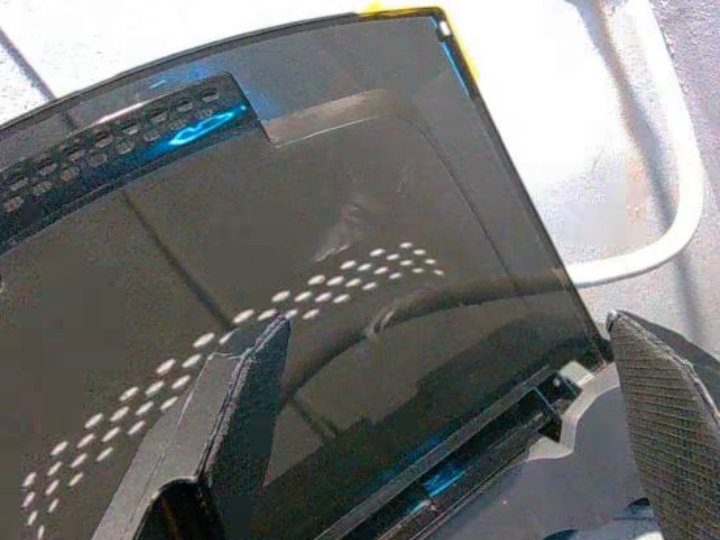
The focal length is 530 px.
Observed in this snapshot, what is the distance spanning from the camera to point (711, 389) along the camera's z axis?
76 millimetres

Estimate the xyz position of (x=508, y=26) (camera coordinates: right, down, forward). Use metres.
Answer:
(0.149, -0.247, 0.516)

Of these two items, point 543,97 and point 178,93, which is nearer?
point 178,93

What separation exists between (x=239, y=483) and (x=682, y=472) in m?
0.07

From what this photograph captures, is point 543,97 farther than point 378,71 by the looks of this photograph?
Yes

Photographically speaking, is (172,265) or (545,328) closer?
(172,265)

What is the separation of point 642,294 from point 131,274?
1.755 feet

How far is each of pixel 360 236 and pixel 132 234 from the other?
0.12m

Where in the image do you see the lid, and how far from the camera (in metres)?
[285, 252], 0.300 metres

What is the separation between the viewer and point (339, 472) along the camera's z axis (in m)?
0.32

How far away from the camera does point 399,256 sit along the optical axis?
12.81 inches

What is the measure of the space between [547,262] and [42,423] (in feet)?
1.01

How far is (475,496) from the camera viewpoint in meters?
0.33

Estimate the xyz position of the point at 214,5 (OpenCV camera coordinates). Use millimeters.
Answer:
(-120, -218, 427)

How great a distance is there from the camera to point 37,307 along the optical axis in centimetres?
25.4

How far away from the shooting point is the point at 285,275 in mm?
302

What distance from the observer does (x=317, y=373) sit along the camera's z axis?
315 mm

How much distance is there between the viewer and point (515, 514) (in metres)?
0.33
